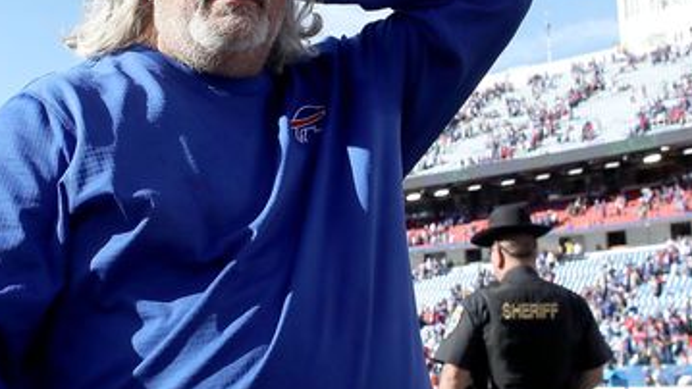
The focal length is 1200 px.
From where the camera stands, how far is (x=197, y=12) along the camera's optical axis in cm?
208

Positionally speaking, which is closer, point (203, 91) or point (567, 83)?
point (203, 91)

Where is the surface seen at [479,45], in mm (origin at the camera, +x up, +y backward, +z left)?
(300, -2403, -266)

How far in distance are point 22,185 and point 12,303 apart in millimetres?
188

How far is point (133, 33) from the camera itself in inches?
88.2

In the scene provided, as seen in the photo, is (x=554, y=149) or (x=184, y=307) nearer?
(x=184, y=307)

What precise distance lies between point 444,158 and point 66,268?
6086cm

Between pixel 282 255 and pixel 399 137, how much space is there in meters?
0.47

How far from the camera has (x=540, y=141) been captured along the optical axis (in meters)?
58.0

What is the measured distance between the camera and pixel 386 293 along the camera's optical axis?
196 centimetres

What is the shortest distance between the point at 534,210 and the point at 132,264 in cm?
5344

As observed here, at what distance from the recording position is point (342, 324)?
6.07ft

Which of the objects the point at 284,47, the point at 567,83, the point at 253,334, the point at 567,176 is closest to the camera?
the point at 253,334

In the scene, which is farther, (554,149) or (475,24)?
(554,149)

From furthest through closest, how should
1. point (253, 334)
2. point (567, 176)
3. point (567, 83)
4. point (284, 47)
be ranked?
point (567, 83) > point (567, 176) > point (284, 47) > point (253, 334)

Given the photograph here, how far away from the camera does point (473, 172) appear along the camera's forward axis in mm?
54011

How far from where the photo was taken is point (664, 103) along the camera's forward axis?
54035 millimetres

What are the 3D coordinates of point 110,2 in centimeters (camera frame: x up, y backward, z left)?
(37, -231, 46)

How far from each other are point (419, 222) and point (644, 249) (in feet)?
49.5

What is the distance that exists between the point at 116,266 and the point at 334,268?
339 mm

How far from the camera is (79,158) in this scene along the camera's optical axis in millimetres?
1839

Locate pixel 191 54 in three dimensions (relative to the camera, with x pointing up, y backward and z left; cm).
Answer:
(25, -208, 27)

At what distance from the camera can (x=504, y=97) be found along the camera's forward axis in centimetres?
6740
